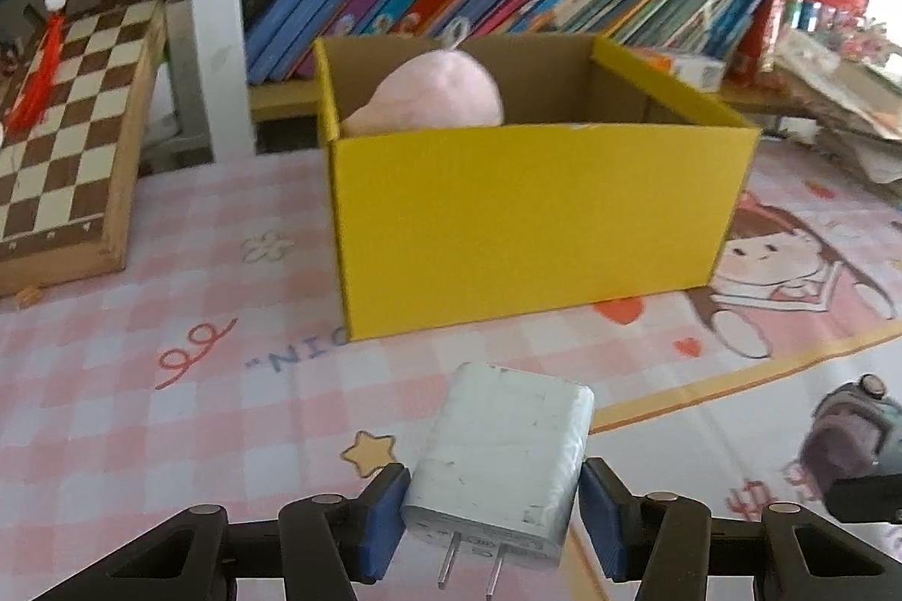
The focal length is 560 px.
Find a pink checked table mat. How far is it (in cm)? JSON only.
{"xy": [122, 391], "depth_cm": 25.7}
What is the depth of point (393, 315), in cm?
29.6
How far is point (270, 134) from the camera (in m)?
0.486
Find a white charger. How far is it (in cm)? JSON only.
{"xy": [500, 466], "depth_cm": 13.5}
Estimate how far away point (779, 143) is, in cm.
61.7
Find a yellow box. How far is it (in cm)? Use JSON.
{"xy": [534, 225], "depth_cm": 28.3}
